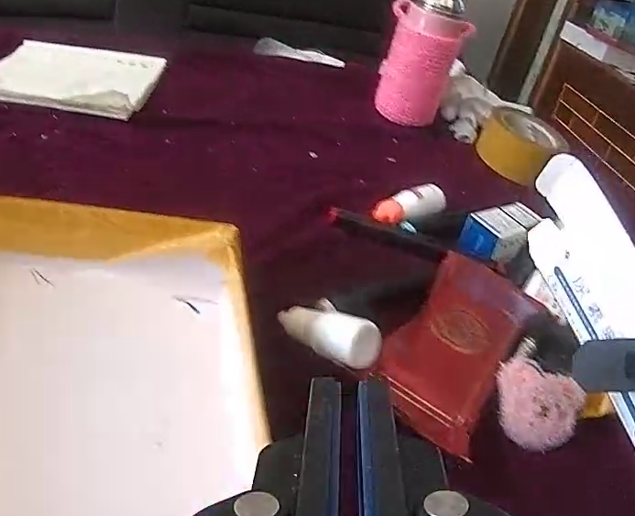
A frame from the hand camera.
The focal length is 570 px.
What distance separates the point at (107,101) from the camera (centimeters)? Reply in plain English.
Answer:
The point at (107,101) sits about 48.1 cm away.
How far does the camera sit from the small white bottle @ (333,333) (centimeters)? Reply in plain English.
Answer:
Depth: 29.1 cm.
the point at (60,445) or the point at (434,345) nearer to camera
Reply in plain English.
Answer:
Pretty sure it's the point at (60,445).
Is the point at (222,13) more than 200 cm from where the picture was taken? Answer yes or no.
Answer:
no
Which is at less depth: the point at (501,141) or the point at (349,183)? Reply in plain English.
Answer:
That's the point at (349,183).
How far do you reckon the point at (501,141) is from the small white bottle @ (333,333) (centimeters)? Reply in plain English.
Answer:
About 40.8 cm apart.
